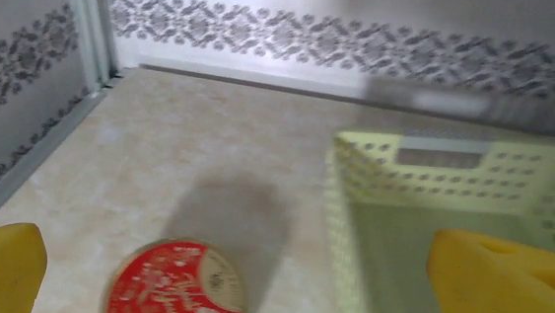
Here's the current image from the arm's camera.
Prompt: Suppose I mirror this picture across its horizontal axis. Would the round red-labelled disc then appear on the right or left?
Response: left

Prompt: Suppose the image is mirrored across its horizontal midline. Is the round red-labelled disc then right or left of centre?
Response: left

